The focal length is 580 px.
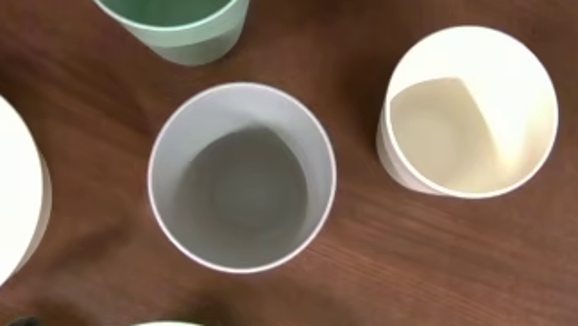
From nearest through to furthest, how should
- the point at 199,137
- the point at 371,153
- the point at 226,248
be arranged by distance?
the point at 199,137, the point at 226,248, the point at 371,153

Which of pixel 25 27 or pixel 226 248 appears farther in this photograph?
pixel 25 27

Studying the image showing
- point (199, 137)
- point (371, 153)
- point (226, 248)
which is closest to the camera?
point (199, 137)

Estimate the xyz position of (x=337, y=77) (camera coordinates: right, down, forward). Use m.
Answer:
(0.028, -0.049, 0.335)

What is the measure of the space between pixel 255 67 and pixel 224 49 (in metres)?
0.025

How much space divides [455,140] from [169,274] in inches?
6.86

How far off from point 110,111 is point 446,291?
21.1 cm

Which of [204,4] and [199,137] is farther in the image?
[204,4]

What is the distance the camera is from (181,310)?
1.031ft

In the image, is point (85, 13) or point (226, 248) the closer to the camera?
point (226, 248)

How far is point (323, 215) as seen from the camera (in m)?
0.241

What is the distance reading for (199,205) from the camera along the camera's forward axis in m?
0.312

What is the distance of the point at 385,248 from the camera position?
321 mm

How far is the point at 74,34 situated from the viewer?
1.100 feet

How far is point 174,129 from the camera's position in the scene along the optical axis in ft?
0.820

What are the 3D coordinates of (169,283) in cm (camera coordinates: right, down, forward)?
(-6.3, 6.4, 31.6)

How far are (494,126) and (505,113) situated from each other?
1.5 centimetres

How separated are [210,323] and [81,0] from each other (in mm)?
195

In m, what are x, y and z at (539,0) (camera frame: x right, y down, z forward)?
(0.155, -0.100, 0.344)

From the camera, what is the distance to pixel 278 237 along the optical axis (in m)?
0.314

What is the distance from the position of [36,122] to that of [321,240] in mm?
168

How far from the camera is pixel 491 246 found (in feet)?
1.056

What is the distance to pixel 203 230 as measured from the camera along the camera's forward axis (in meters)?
0.303
